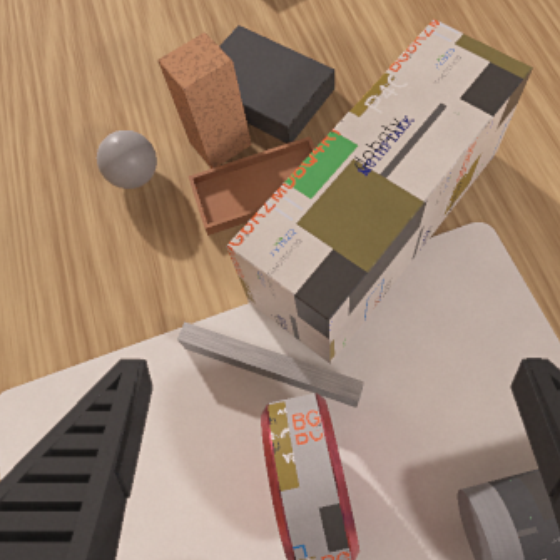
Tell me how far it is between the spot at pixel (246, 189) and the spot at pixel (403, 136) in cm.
13.8
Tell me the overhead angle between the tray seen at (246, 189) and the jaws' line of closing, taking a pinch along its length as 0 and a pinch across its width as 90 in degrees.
19
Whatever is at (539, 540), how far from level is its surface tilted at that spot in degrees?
16
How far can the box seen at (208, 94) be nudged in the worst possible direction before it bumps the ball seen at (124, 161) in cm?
2.7
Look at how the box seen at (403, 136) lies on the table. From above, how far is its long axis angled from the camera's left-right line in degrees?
51
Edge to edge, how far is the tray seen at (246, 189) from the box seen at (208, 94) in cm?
0.6
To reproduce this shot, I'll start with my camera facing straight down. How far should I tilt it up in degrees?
23
